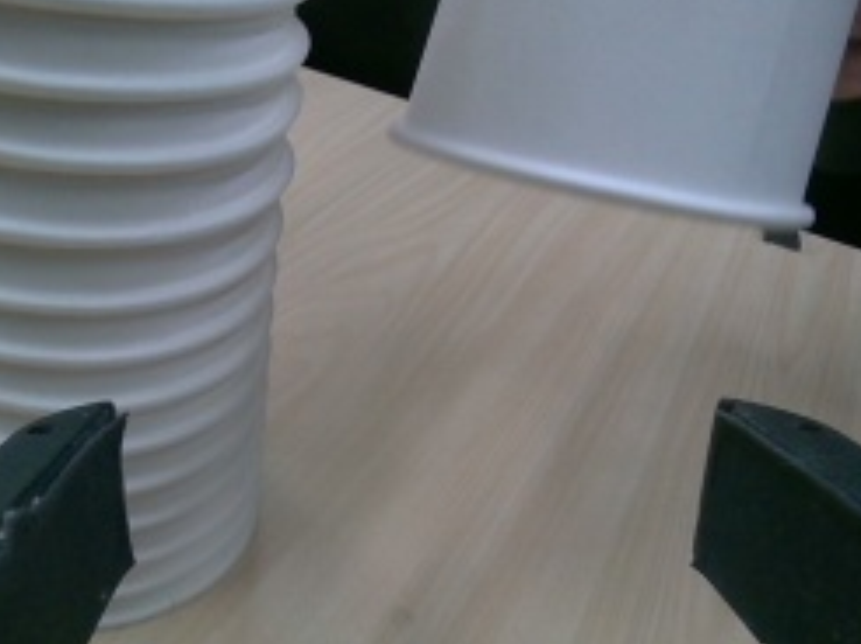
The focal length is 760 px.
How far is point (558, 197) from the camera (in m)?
0.45
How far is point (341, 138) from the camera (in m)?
0.47
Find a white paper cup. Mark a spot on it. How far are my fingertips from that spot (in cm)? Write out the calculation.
Where the fingertips would meet: at (404, 446), depth ≈ 11.4 cm
White paper cup: at (631, 89), depth ≈ 12.4 cm
Ahead = object depth - fingertip depth = 12.4 - 11.4 = 1.0 cm
Right of the fingertips ≈ 3.8 cm
Down from the fingertips ≈ -5.8 cm
Straight-line distance = √(ahead² + right² + down²) = √(1.0² + 3.8² + (-5.8)²) = 7.0 cm
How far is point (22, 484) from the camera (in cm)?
7.5
